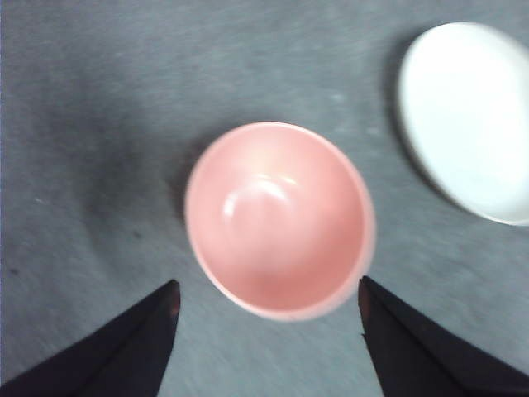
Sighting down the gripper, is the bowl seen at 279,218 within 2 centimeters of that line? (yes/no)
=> No
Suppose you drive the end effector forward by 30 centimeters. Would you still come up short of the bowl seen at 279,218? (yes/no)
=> No
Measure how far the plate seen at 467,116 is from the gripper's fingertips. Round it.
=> roughly 34 centimeters
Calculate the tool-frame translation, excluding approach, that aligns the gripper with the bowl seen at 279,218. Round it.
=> 1 centimeter right, 4 centimeters down
